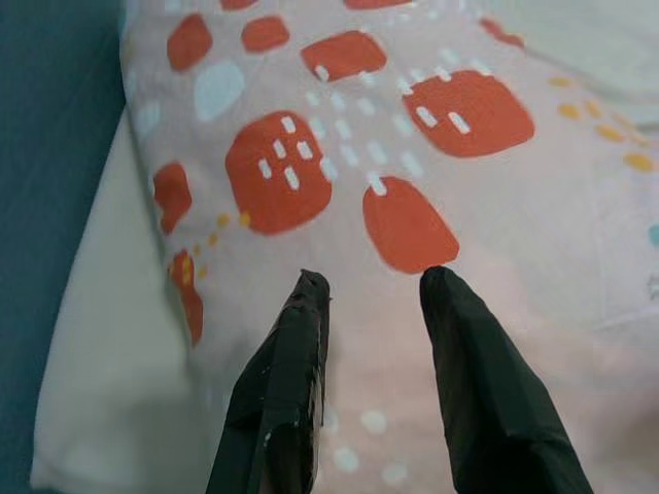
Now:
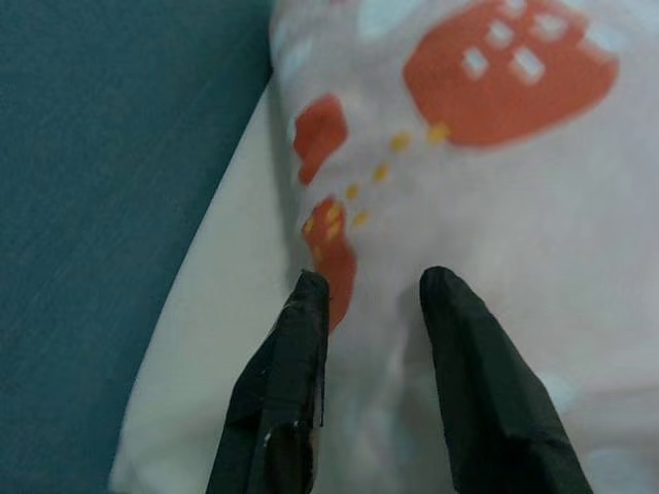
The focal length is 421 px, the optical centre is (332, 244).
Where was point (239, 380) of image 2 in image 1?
on the gripper
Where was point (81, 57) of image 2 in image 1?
out of view
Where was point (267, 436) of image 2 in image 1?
on the gripper
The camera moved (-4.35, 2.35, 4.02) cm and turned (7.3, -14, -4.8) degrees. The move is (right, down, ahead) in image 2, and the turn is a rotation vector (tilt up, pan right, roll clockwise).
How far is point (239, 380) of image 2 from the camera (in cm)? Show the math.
Same point in image 1: it moves with the camera, so can't triangulate
Depth ≈ 7.3 cm
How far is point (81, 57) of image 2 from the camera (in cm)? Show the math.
Same point in image 1: out of view, so can't triangulate
Depth ≈ 15.8 cm
